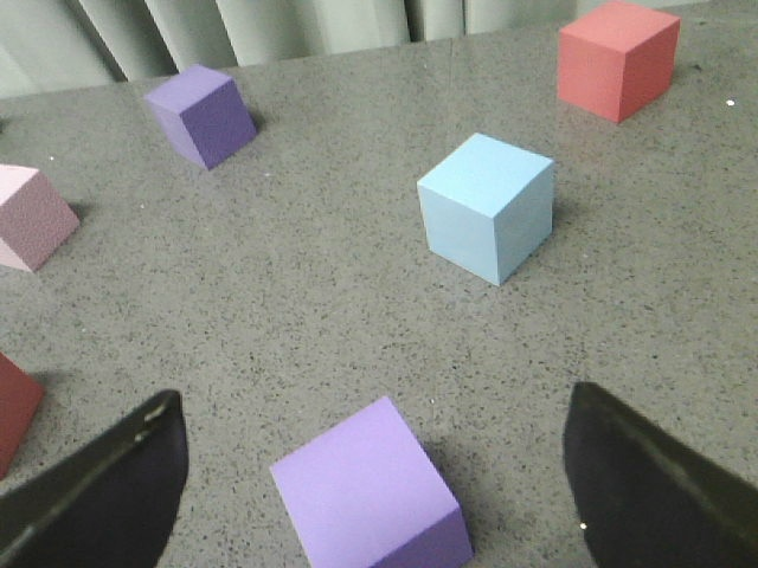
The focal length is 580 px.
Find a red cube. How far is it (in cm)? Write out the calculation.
Position in the image: (615, 59)
Edge pixels: (559, 45), (672, 75)
Size in pixels = √((672 - 559)² + (75 - 45)²) = 117 px
Physical size ≈ 9.2 cm
Depth = focal length · physical size / size in pixels = 580 · 9.2 / 117 = 45.6 cm
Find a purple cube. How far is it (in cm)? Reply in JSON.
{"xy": [372, 498], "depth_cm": 23.7}
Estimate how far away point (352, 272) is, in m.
0.41
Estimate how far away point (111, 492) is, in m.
0.09
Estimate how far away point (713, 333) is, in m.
0.32
